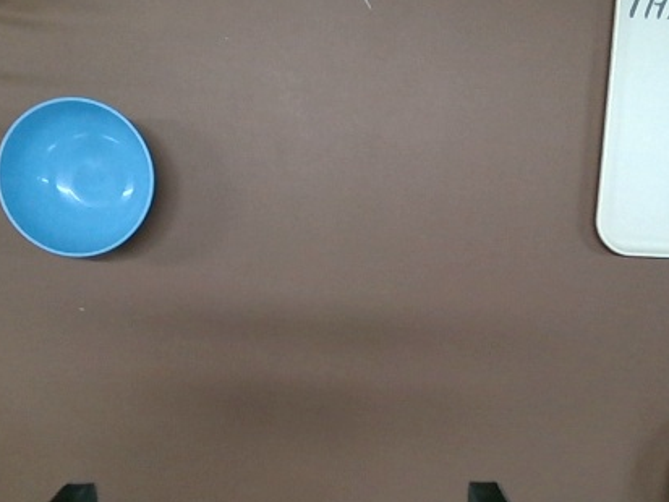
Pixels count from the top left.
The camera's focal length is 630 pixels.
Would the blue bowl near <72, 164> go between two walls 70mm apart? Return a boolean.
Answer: false
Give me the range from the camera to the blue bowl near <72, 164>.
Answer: The blue bowl near <72, 164> sits about 565mm away.
